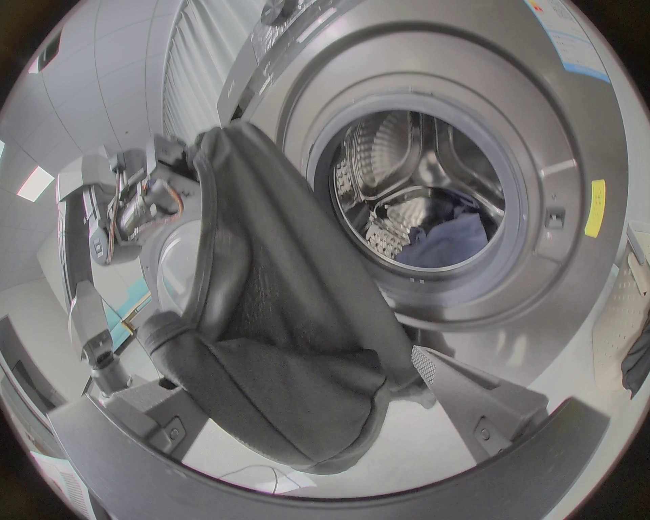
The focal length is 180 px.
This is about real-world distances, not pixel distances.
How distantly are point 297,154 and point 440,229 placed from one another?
32.0 cm

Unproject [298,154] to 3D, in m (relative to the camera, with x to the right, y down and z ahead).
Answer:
(-0.045, -0.172, 0.261)

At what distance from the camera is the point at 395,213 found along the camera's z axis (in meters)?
0.54

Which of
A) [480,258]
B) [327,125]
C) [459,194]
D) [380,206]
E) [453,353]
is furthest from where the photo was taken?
[380,206]

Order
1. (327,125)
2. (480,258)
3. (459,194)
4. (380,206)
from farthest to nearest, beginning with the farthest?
(380,206) > (459,194) > (480,258) > (327,125)

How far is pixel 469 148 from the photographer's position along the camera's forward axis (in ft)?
0.93

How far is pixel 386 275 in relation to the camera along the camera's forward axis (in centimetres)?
35.3

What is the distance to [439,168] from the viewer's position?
1.147ft

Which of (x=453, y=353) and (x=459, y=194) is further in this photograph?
(x=459, y=194)

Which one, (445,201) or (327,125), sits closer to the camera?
(327,125)

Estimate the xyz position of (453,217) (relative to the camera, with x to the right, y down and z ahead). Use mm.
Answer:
(377, -126, 443)

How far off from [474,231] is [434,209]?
15.9 cm

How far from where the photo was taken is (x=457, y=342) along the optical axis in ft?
0.88

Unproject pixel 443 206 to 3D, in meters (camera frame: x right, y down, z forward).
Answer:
(0.333, -0.150, 0.429)

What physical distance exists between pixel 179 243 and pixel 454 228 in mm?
582

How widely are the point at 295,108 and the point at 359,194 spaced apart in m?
0.41

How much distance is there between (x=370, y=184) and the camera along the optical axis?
0.53 m

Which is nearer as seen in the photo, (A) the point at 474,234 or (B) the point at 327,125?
(B) the point at 327,125

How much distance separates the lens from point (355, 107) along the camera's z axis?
0.508 ft

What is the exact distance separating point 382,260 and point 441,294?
0.506ft

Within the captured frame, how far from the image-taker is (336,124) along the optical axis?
0.18 m

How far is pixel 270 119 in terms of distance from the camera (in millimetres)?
229

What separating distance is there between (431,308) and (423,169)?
0.34m
